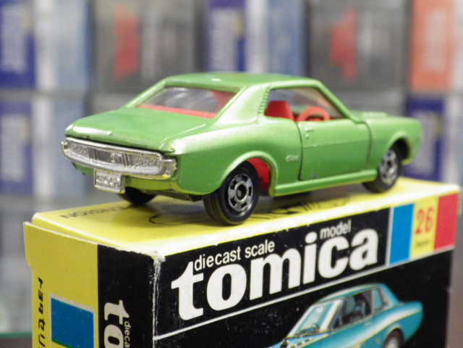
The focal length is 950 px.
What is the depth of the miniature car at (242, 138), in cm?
16.3
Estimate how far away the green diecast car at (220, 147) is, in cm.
16.3
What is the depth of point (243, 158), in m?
0.152
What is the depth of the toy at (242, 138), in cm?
16.3
